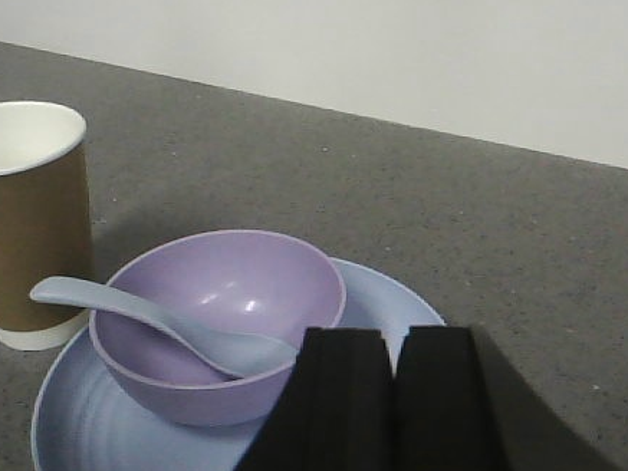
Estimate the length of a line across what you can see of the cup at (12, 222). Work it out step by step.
Real size: about 14.6 cm
Opposite edges: (7, 102), (19, 347)
Size in pixels = sqrt((19 - 7)^2 + (347 - 102)^2) = 245 px
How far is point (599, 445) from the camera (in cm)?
38.9
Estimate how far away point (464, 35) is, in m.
0.671
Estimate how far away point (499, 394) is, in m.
0.093
